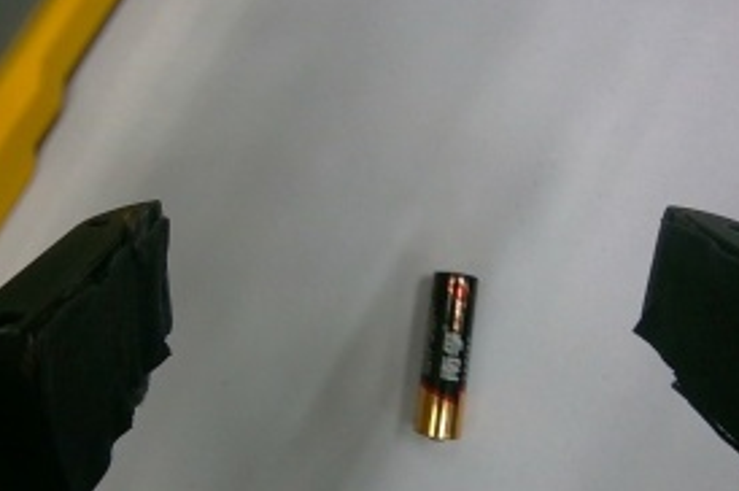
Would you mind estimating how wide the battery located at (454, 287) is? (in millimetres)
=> I'd put it at 14 millimetres.
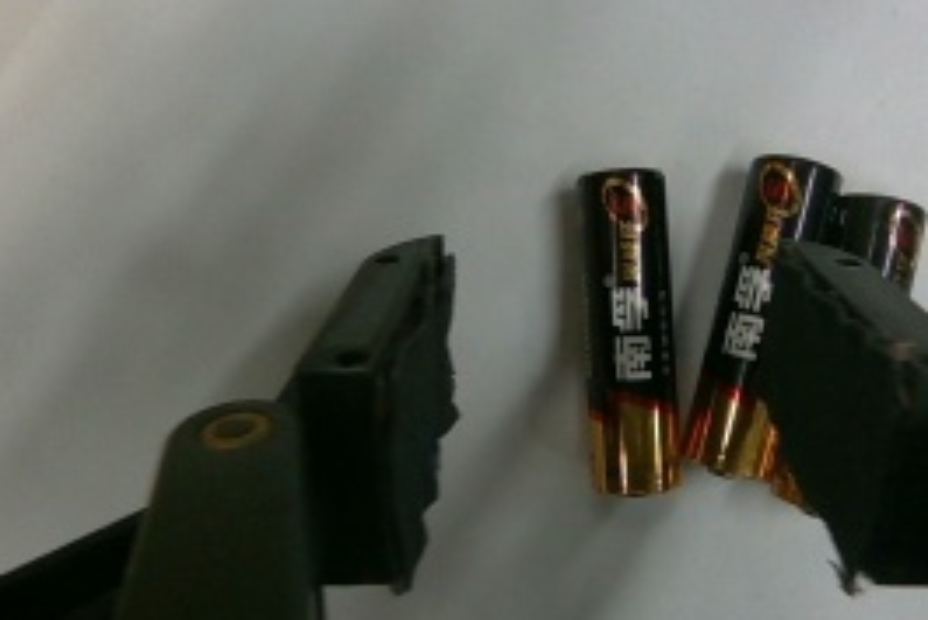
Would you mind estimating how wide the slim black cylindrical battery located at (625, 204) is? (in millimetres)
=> I'd put it at 12 millimetres.
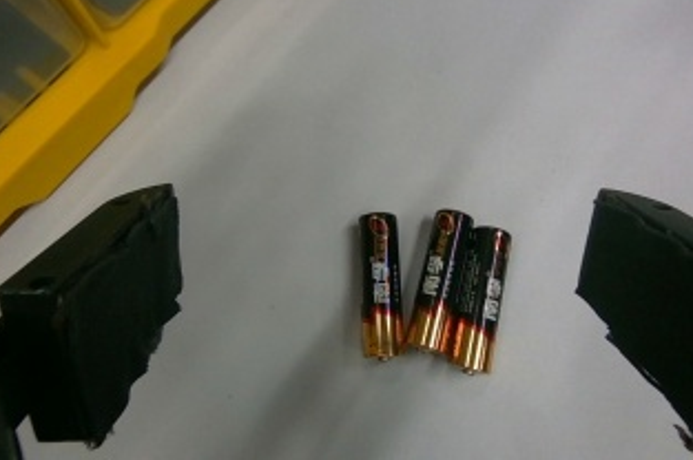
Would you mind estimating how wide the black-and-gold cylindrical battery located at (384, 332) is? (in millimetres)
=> I'd put it at 12 millimetres.
